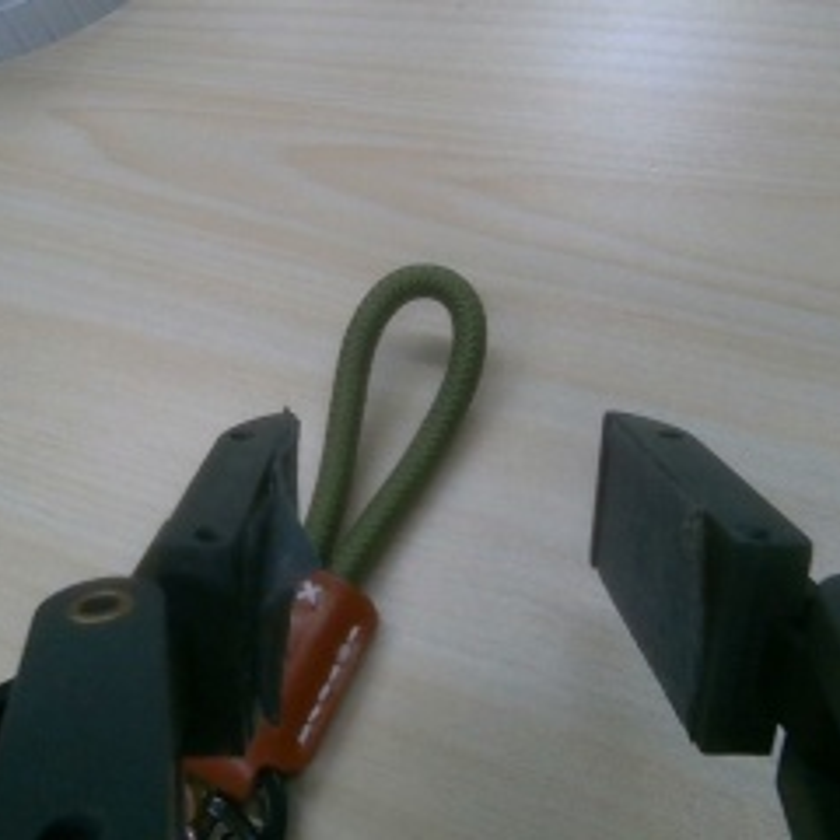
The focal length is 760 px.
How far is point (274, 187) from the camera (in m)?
0.205
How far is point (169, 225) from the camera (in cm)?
20.6
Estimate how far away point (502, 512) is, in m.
0.150
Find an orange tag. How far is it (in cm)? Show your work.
Position in the image: (334, 617)
Edges: (227, 793), (358, 590)
Apparent size = √((358 - 227)² + (793 - 590)²) = 242 px
Physical size ≈ 4.0 cm
Depth = focal length · physical size / apparent size = 760 · 4.0 / 242 = 12.6 cm
